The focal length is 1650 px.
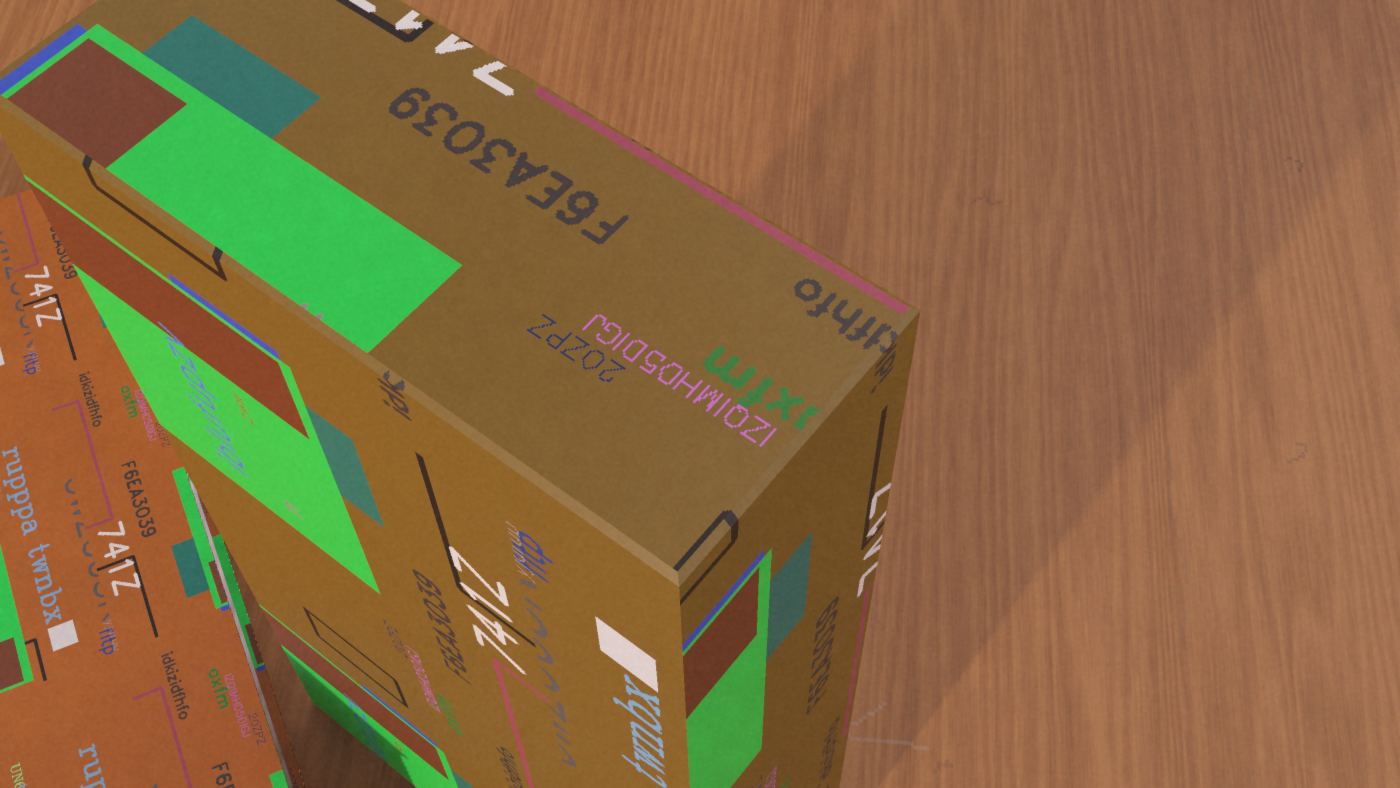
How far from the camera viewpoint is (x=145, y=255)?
0.599 ft

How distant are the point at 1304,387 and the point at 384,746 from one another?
0.212m

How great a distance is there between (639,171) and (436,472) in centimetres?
3.8

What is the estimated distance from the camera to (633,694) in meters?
0.179

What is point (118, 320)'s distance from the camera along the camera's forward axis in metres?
0.211

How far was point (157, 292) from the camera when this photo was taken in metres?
0.190

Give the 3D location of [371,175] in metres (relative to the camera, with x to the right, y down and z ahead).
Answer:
(-0.034, -0.023, 0.172)

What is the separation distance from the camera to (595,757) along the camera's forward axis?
0.686 feet

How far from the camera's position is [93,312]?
344mm

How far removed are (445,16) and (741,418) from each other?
0.990 feet

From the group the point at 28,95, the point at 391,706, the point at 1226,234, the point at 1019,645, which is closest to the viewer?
the point at 28,95

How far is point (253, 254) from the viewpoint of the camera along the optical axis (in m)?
0.166

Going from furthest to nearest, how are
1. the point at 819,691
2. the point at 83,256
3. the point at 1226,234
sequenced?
the point at 1226,234, the point at 819,691, the point at 83,256

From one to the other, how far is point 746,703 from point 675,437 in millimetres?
49

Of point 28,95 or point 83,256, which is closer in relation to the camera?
point 28,95

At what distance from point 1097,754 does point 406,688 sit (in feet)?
0.460

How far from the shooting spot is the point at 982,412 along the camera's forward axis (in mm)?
362

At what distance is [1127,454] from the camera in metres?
0.356

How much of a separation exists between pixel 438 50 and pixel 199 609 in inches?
6.34

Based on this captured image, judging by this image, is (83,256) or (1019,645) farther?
(1019,645)

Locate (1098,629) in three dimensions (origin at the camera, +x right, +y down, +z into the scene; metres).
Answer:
(0.081, 0.048, 0.334)

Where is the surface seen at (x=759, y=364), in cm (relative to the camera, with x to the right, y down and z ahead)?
(0.6, -0.3, 15.8)
